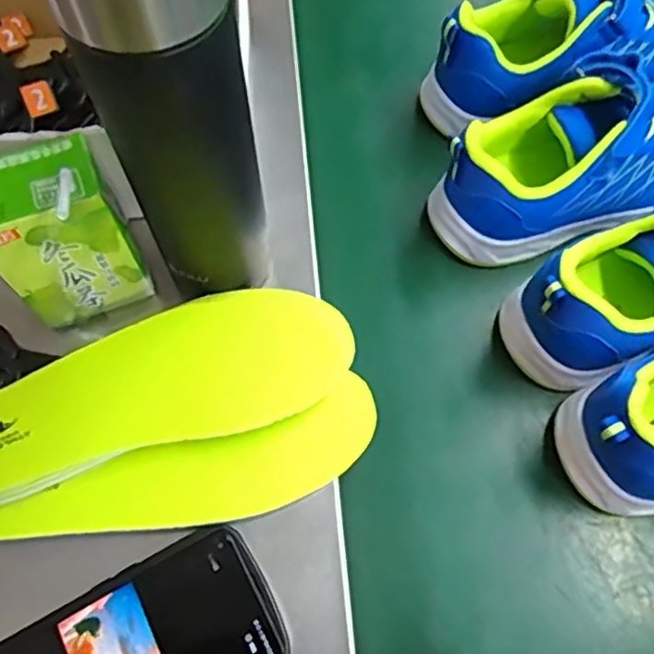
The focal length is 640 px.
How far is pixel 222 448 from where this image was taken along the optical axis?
0.34 m

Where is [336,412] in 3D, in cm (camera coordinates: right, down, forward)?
(0.6, 4.7, 35.4)

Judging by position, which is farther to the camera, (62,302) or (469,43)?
(469,43)

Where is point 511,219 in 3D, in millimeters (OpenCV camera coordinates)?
(116, -68, 395)

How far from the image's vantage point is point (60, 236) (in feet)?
1.05

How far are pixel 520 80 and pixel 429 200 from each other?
0.327ft

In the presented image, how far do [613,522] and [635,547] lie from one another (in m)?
0.02

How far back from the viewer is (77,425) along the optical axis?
0.34 m

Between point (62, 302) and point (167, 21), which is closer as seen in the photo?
point (167, 21)

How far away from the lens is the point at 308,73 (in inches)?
18.66

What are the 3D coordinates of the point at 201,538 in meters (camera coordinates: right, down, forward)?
(-0.064, 0.108, 0.331)

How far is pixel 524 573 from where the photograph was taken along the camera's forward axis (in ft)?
1.15

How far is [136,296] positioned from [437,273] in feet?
0.65

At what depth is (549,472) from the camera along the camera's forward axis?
38.3 cm

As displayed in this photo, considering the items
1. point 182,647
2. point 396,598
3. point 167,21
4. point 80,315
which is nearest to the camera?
point 167,21

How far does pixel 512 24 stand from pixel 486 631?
0.41 metres

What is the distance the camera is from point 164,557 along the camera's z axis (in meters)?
0.33

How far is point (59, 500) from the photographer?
1.102ft

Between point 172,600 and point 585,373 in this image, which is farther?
point 585,373

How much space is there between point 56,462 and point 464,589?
0.23 m

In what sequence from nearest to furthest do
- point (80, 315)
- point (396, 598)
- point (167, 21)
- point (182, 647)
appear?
1. point (167, 21)
2. point (182, 647)
3. point (396, 598)
4. point (80, 315)

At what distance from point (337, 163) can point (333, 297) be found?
94 mm

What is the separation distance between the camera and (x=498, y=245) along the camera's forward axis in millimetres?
417
